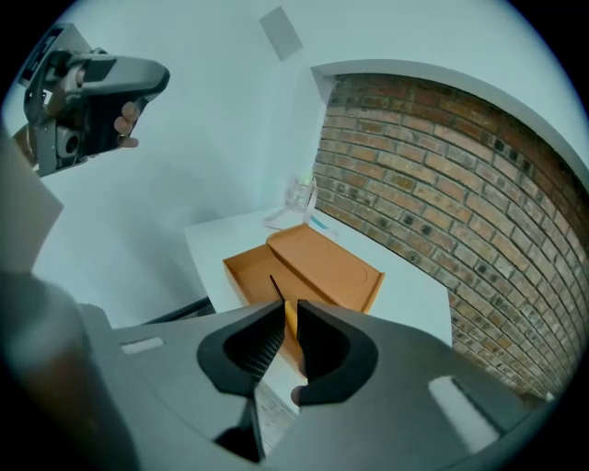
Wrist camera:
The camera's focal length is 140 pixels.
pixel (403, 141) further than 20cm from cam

Yep

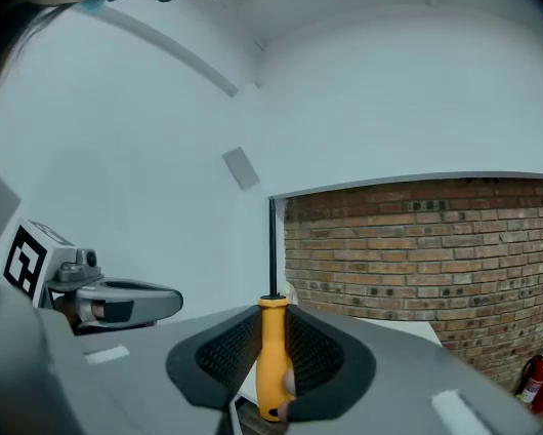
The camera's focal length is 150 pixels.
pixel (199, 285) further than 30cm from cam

Yep

